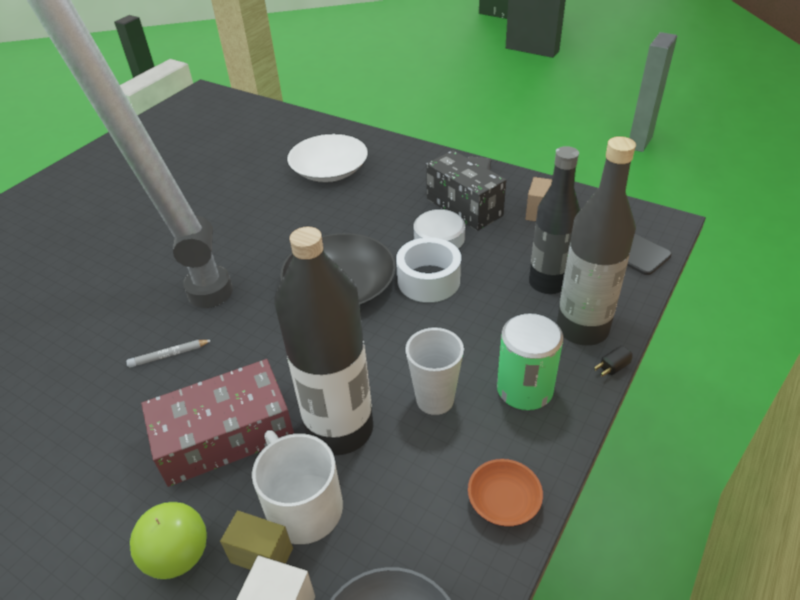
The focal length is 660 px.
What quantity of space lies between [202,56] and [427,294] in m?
3.032

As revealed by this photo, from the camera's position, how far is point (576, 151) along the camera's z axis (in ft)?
2.879

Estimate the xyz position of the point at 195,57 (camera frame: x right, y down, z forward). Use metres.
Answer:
(-1.089, -1.292, 3.513)

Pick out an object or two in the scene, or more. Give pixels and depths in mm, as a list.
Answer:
- bottle [555, 225]: 925 mm
- block [255, 540]: 690 mm

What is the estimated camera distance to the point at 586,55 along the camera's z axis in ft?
10.896

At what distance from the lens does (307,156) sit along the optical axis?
131.1 cm

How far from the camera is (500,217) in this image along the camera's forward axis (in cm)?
115.9

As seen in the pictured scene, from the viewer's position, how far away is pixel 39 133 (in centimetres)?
298.2

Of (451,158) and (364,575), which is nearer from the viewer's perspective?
(364,575)

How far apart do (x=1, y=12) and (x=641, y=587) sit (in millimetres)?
4195

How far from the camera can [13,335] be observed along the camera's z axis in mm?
1001

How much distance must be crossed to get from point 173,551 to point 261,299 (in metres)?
0.442

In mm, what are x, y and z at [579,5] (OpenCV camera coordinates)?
(1036, -1700, 3806)

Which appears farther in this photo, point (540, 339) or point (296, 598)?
point (540, 339)

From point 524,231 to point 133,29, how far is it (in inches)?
101.01

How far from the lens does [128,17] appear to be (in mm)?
2968

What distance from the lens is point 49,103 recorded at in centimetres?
319.5

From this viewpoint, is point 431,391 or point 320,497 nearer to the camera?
point 320,497
